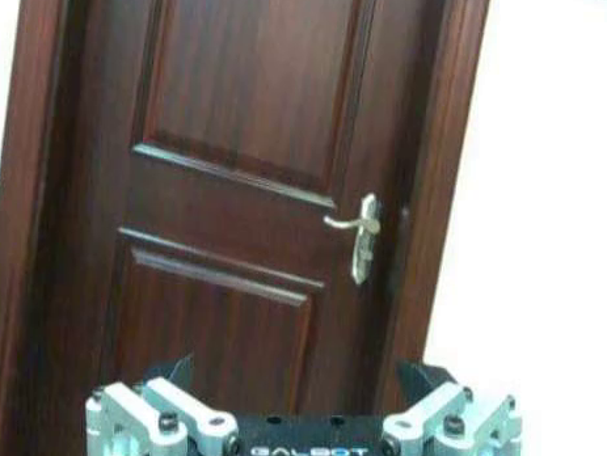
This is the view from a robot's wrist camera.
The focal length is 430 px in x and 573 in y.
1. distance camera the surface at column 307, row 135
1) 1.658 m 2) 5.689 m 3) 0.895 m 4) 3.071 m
3) 0.895 m
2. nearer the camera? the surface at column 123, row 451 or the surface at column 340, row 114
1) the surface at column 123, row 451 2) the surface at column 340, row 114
1) the surface at column 123, row 451
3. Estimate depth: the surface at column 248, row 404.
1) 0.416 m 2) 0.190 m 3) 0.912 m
3) 0.912 m
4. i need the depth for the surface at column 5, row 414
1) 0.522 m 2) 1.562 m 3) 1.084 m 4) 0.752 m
4) 0.752 m
